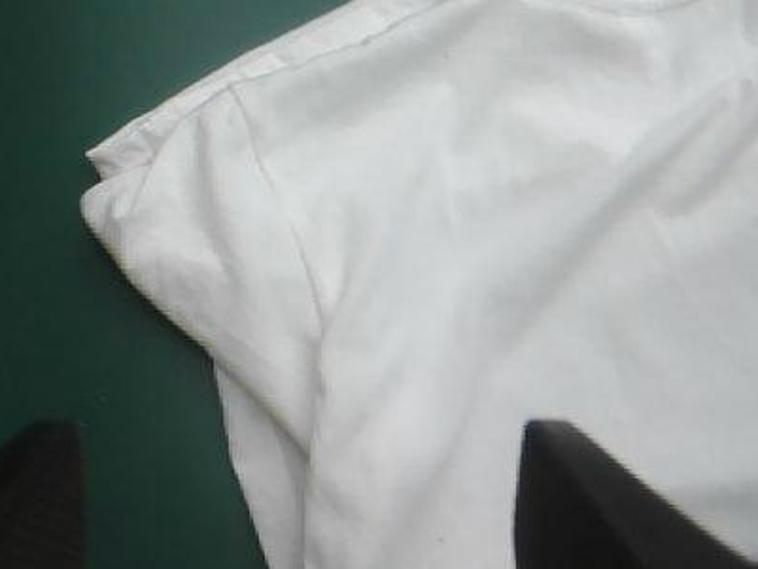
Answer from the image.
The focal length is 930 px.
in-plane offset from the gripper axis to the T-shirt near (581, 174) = right 0.128 metres, then down 0.049 metres
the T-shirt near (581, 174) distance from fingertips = 0.331 metres
